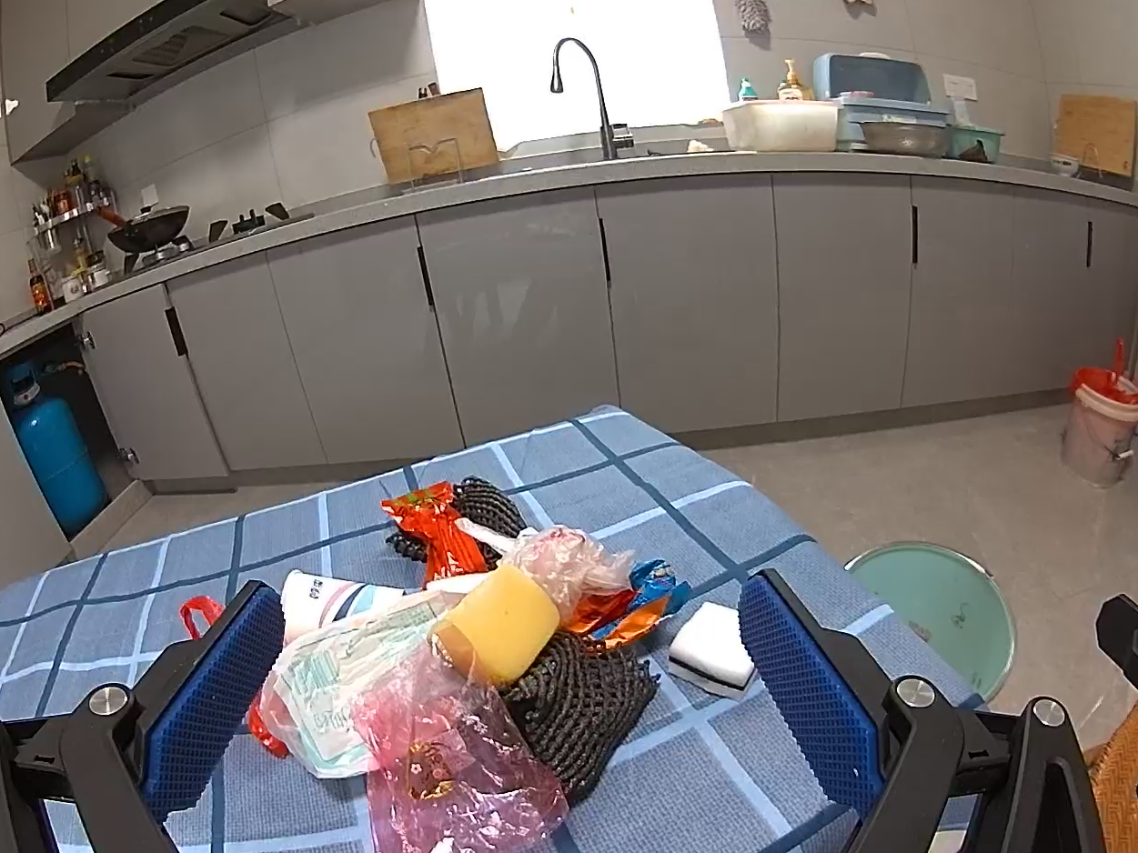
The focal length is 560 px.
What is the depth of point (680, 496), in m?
0.517
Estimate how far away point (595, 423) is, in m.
0.677
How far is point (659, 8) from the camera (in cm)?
141.2
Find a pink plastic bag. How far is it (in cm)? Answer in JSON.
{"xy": [458, 796], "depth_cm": 24.3}
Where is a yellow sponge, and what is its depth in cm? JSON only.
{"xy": [499, 627], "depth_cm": 29.9}
